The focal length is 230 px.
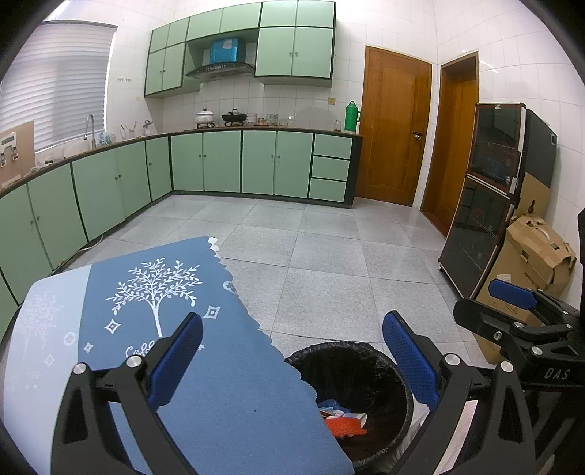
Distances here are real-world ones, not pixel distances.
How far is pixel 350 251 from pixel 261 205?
3.458 feet

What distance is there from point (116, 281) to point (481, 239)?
1.518 m

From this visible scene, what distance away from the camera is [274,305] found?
1050mm

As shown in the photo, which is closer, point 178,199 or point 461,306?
point 461,306

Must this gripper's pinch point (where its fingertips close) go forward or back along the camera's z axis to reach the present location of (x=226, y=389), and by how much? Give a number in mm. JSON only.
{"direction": "forward", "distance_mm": 95}

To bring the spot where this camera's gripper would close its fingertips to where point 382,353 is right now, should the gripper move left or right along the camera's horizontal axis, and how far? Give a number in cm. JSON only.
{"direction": "right", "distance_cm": 23.2}

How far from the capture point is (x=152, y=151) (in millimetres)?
1856

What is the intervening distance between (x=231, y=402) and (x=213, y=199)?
2.293m

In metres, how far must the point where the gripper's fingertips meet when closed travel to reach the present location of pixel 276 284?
1.069

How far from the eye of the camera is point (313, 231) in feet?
5.735

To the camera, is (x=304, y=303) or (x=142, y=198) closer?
(x=304, y=303)

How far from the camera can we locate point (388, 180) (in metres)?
2.516

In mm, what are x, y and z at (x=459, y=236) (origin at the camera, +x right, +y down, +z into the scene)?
(1057, -78, 1137)

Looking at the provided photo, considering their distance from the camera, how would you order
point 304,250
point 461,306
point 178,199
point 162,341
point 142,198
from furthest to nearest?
point 178,199
point 142,198
point 304,250
point 461,306
point 162,341

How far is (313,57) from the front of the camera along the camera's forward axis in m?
1.582

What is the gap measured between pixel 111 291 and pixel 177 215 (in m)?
1.757

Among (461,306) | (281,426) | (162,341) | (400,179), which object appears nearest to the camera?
(162,341)

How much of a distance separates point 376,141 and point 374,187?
57.3 cm

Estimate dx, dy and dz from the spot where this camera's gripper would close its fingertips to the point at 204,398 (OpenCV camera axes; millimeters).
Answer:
(-105, 145, 78)

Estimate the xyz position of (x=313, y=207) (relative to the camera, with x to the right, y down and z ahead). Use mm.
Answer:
(208, -408, 2188)

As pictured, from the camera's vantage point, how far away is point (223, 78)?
2.085 meters

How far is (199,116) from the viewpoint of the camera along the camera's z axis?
208.9 centimetres

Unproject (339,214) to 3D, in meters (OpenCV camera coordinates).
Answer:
(0.452, -0.333, 2.107)

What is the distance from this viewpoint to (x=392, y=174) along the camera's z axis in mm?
2474

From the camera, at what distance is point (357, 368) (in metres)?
0.523

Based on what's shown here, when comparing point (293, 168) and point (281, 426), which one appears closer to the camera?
point (281, 426)

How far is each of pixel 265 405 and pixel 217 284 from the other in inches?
9.01
